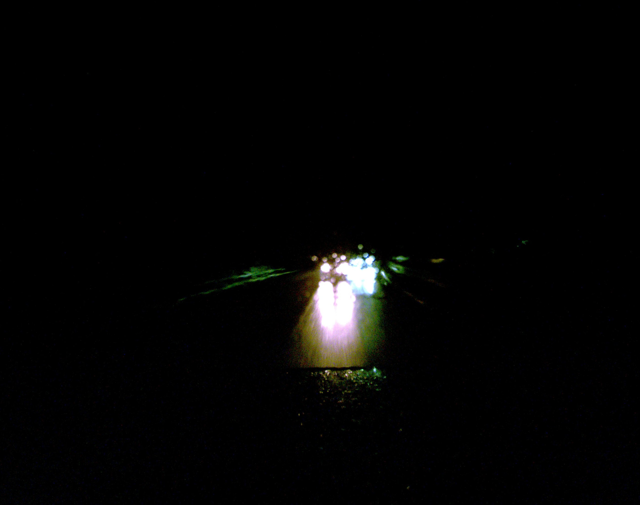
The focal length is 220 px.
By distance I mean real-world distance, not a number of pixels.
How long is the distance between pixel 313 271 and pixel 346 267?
6.36 metres

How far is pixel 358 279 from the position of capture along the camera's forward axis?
48.6 feet

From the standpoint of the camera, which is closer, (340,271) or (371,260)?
(340,271)

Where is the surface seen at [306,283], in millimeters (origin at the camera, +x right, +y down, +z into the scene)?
(-828, 1604, 12799)

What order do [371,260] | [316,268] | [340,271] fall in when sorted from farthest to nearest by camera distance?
[371,260] → [316,268] → [340,271]

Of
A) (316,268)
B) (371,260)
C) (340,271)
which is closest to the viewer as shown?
(340,271)

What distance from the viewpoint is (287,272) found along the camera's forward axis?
67.0 feet

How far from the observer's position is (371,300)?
8399mm

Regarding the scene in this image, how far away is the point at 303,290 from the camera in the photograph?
10.4m

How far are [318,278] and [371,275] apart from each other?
4.61 metres

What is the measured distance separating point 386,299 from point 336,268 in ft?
24.2

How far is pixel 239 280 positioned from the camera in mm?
14479

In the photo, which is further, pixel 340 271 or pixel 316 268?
pixel 316 268

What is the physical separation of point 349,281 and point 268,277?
5.93m

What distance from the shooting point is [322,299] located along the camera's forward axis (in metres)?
8.73

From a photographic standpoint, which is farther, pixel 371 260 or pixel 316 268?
pixel 371 260

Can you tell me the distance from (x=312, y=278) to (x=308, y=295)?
6566mm

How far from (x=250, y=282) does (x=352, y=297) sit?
23.7 ft

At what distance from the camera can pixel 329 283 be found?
1328 cm

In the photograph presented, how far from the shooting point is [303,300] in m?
8.13

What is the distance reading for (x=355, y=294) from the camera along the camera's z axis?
9555 millimetres

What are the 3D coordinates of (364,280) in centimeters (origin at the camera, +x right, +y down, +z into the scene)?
(273, 160, 1420)

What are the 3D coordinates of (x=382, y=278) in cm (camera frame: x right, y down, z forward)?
(404, 153, 1492)
